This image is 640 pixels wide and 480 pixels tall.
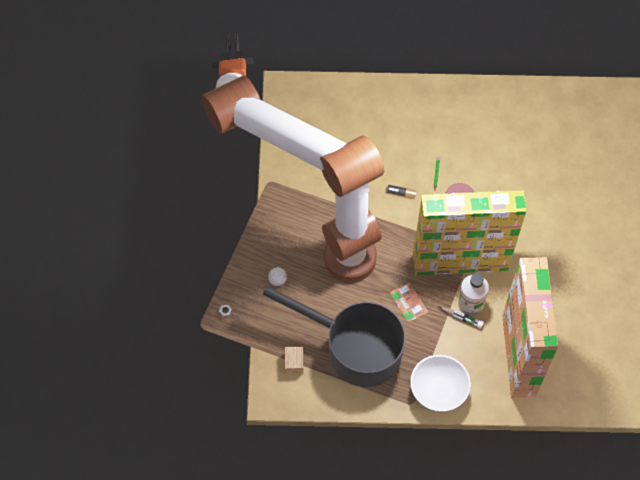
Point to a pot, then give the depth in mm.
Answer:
(358, 339), 2893 mm

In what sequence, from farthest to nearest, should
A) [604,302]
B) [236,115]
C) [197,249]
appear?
1. [197,249]
2. [604,302]
3. [236,115]

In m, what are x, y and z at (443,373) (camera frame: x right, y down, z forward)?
(0.278, 0.301, 2.852)

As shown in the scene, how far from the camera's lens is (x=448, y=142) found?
3141 millimetres

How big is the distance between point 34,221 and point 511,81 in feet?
4.970

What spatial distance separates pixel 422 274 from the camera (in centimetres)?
297.0

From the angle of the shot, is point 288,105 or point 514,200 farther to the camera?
point 288,105

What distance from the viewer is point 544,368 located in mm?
2680

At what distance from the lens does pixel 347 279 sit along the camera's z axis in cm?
294.7

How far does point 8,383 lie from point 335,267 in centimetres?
116.9

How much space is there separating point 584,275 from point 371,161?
2.249 ft

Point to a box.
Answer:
(529, 327)

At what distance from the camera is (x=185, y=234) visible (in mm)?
3803

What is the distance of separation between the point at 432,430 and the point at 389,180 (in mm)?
814

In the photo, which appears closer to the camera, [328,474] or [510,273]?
[510,273]

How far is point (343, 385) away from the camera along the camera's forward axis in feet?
9.337

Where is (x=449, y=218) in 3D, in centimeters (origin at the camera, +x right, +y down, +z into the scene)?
(27.9, -4.6, 272.9)

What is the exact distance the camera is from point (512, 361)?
2800mm

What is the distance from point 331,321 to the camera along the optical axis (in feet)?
9.232
